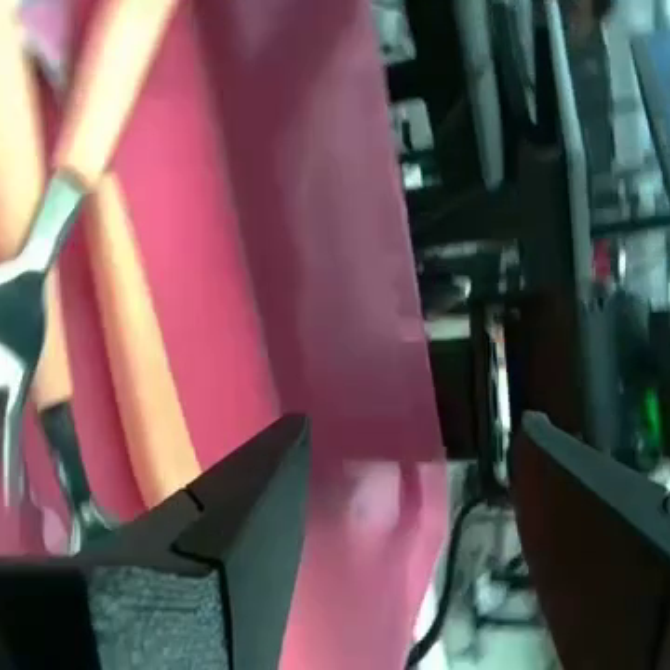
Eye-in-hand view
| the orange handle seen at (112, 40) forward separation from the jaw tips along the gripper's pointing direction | 0.090 meters |
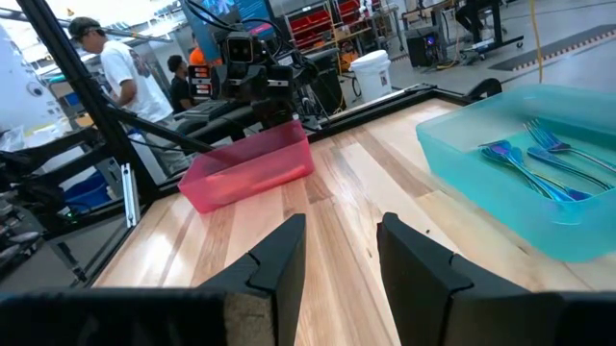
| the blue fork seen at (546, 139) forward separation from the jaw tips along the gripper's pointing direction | 0.309 meters |
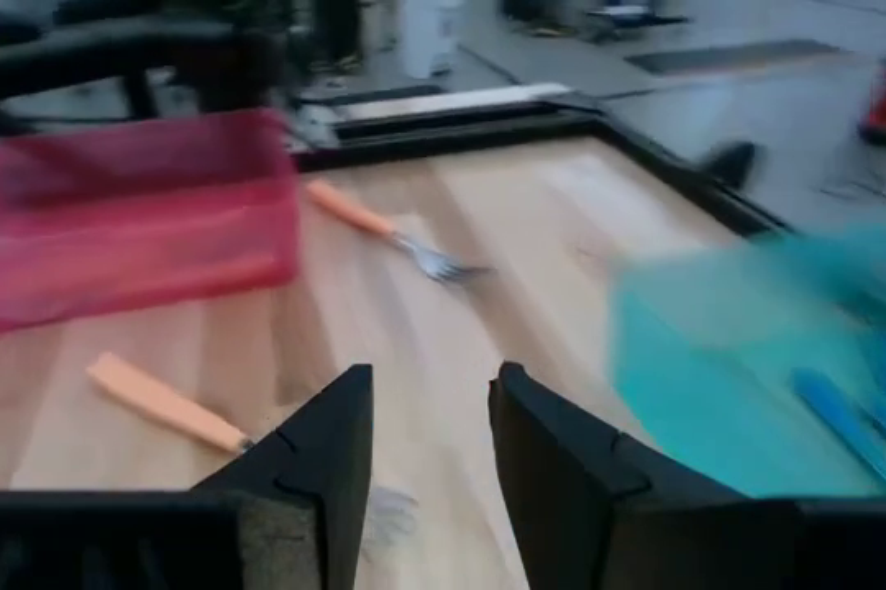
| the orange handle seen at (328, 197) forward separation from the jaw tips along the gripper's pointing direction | 0.369 meters |
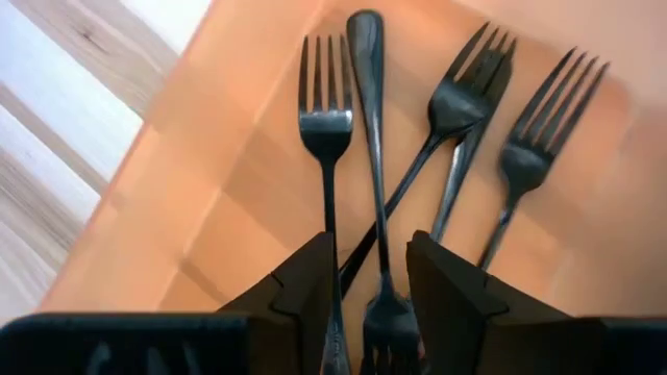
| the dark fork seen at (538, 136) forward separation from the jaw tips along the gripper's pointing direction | 0.073 meters |
